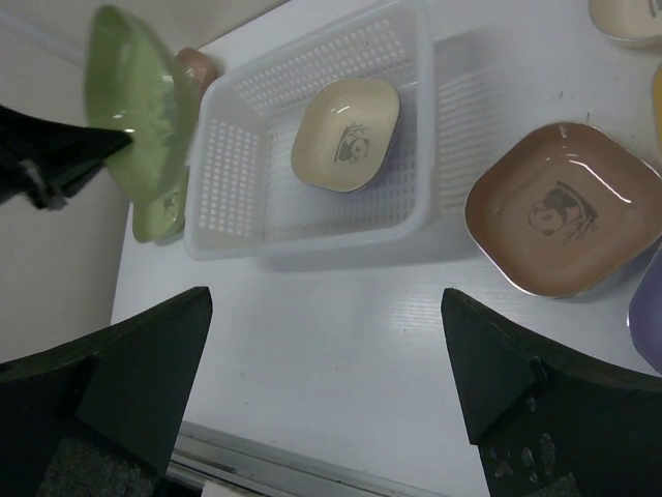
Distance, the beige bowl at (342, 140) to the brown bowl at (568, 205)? 0.283 m
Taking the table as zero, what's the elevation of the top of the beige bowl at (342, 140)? 0.042 m
